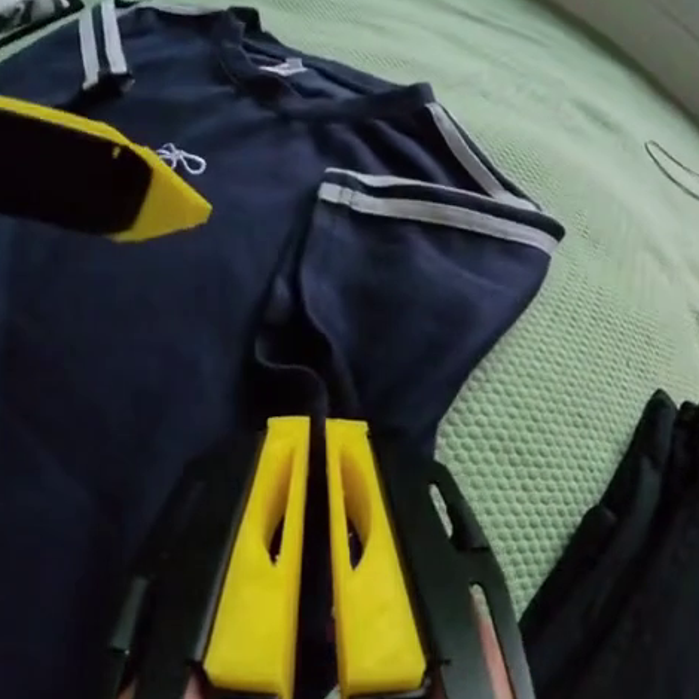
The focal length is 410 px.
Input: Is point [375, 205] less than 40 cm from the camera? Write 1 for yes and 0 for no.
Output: 1
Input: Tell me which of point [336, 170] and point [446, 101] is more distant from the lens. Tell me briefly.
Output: Point [446, 101] is the farther one.
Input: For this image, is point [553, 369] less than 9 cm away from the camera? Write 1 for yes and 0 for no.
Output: 0
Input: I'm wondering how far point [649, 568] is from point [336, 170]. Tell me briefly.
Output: Close to 26.3 cm.
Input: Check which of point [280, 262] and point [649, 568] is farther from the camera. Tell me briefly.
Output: It would be point [280, 262].
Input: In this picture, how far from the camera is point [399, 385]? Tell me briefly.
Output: Estimated at 18.4 cm.
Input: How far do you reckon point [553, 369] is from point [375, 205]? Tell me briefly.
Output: Roughly 13.5 cm in a straight line.
